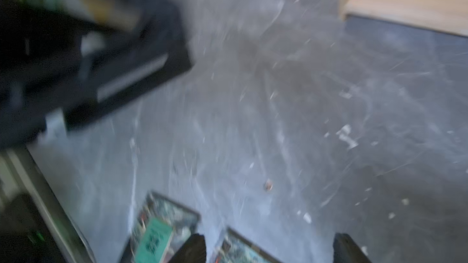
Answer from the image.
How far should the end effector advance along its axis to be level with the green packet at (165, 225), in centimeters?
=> 11.4 centimeters
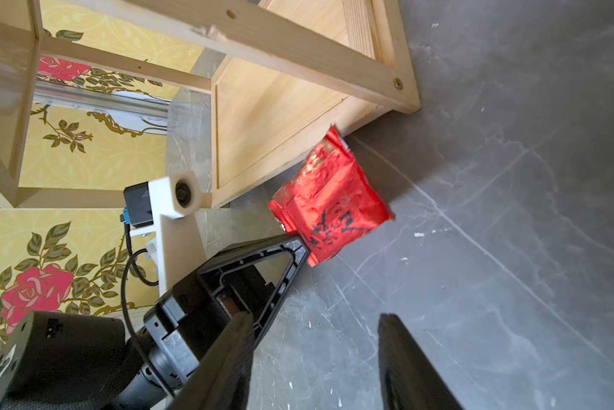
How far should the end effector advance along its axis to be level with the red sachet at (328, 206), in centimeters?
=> 8.1 centimeters
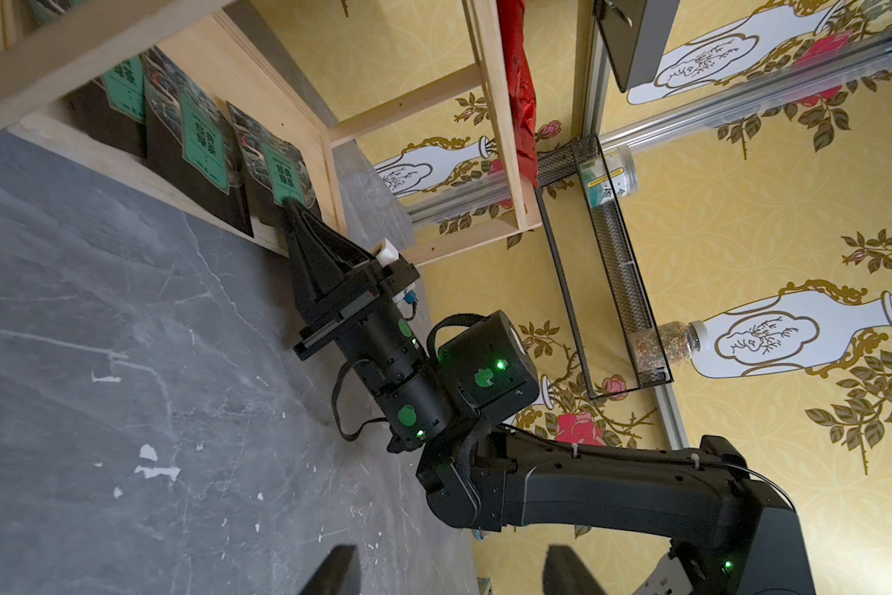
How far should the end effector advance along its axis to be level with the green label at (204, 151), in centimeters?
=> 21.0 centimeters
